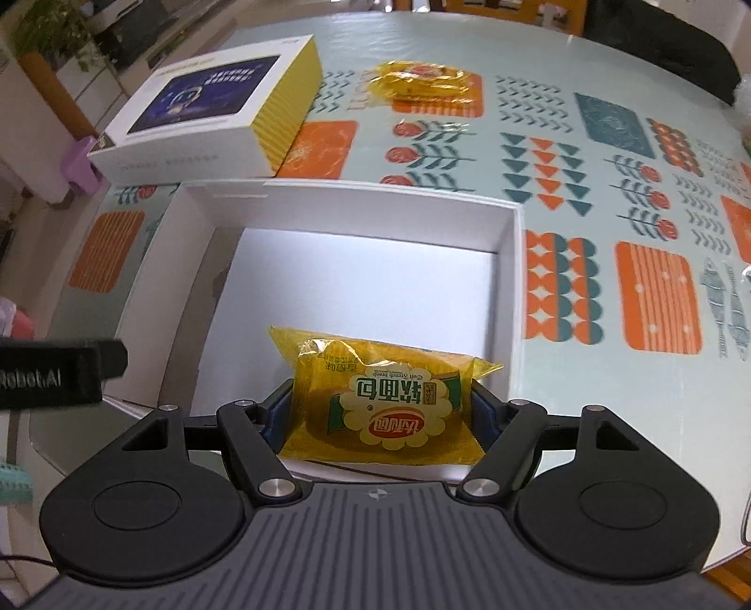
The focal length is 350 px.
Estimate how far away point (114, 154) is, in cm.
28.0
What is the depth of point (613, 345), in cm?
22.9
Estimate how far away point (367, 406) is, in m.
0.12
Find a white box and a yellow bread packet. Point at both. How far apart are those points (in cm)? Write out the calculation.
White box: pixel (413, 221), depth: about 23.7 cm
Yellow bread packet: pixel (366, 401), depth: about 11.8 cm
Gap in the image plane: about 9.5 cm
Depth gap = 23.7 - 11.8 = 11.9 cm
Total distance = sqrt(gap in the image plane^2 + depth gap^2) = sqrt(9.5^2 + 11.9^2) = 15.2 cm
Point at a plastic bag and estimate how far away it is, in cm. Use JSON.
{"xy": [402, 81], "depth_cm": 31.6}
